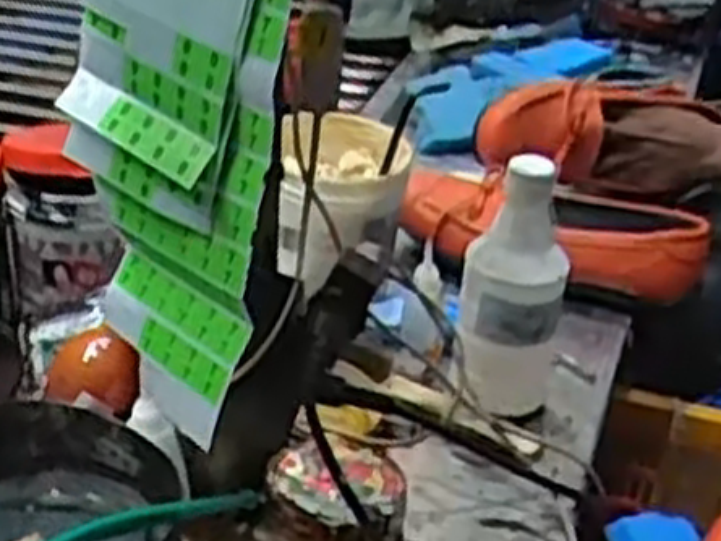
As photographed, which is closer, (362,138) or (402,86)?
(362,138)

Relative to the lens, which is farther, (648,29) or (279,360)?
(648,29)

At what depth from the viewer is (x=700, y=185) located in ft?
4.183

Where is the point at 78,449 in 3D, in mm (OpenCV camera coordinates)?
(-170, 109, 755)

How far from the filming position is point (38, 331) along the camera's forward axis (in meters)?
0.830

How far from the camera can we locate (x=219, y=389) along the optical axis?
59.2 cm

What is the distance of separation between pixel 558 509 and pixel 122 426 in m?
0.290

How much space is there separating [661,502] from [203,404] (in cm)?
67.9

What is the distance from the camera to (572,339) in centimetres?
103.5

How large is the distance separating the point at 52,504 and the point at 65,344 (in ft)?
0.364

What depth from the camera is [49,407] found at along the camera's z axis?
74.1cm

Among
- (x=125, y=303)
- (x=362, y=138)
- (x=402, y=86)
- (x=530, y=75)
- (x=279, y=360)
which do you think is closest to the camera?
(x=125, y=303)

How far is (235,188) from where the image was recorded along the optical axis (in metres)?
0.552

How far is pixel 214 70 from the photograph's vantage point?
533 millimetres

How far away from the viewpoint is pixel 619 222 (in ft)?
3.494

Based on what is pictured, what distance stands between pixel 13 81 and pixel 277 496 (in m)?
0.749

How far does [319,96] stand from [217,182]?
0.161 meters

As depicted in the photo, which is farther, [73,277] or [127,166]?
[73,277]

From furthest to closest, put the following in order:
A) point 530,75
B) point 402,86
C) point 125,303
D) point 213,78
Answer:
point 530,75, point 402,86, point 125,303, point 213,78

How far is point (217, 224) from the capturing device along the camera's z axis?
0.565 metres

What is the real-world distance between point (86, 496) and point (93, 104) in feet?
0.957

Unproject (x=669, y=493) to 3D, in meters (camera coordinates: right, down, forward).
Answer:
(0.269, 0.196, 1.158)

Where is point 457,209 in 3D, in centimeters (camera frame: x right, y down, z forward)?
(8.0, -5.1, 109.0)
